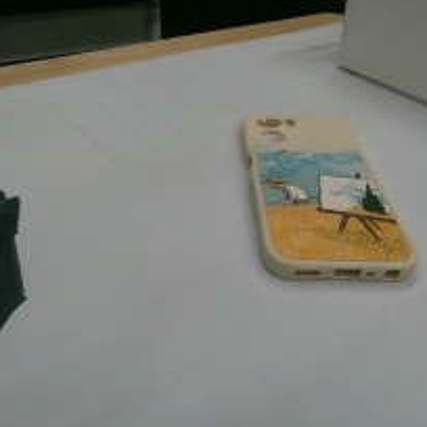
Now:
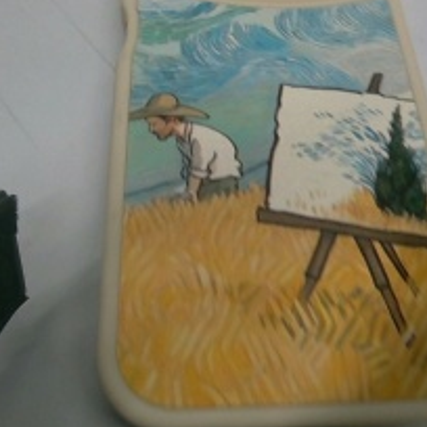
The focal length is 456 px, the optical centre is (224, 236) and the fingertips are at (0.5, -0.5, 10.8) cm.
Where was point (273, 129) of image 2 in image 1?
[318, 187]
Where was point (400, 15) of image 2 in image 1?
[364, 157]
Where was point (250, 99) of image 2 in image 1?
[308, 178]
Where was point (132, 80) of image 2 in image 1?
[259, 172]
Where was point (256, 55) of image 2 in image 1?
[307, 166]
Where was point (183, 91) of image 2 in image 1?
[280, 175]
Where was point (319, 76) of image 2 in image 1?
[334, 172]
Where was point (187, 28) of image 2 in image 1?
[277, 157]
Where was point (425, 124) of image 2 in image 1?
[380, 188]
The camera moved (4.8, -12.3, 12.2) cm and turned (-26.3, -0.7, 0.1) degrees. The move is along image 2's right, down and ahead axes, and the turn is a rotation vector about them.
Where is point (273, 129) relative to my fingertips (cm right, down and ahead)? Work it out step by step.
Match in image 1: (318, 187)
Lens distortion: small
Without the rotation = (318, 187) rotated by (26.3, 0.7, -0.1) degrees = (341, -55)
Parallax in y = -55 - 129 = -184 px
Pixels from centre = -55 - 236 = -291 px
Depth = (focal length * move down - pixels from centre * move ahead) / parallax = (456 * (-12.3) - (-291) * 12.2) / (-184) = (-5608.8 - (-3550.2)) / (-184) = -2058.6 / (-184) = 11.2 cm
Right of the camera = (x - centre x) * depth / focal length = (273 - 224) * 11.2 / 456 = 1.2 cm
Down from the camera = (y - centre y) * depth / focal length = (129 - 236) * 11.2 / 456 = -2.6 cm
From the fingertips = (right, down, depth) - fingertips = (1.2, -2.6, 11.2) - (0.5, -0.5, 10.8) = (0.7, -2.1, 0.4) cm
Between the fingers? no
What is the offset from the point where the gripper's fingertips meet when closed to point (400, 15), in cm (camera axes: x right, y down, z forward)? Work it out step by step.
Match in image 1: (364, 157)
Lens distortion: small
Without the rotation = (364, 157) rotated by (26.3, 0.7, -0.1) degrees = (402, -98)
Parallax in y = -98 - 15 = -113 px
Pixels from centre = -98 - 236 = -334 px
Depth = (focal length * move down - pixels from centre * move ahead) / parallax = (456 * (-12.3) - (-334) * 12.2) / (-113) = (-5608.8 - (-4074.8)) / (-113) = -1534 / (-113) = 13.6 cm
Right of the camera = (x - centre x) * depth / focal length = (400 - 224) * 13.6 / 456 = 5.2 cm
Down from the camera = (y - centre y) * depth / focal length = (15 - 236) * 13.6 / 456 = -6.6 cm
From the fingertips = (right, down, depth) - fingertips = (5.2, -6.6, 13.6) - (0.5, -0.5, 10.8) = (4.7, -6.1, 2.8) cm
Between the fingers? no
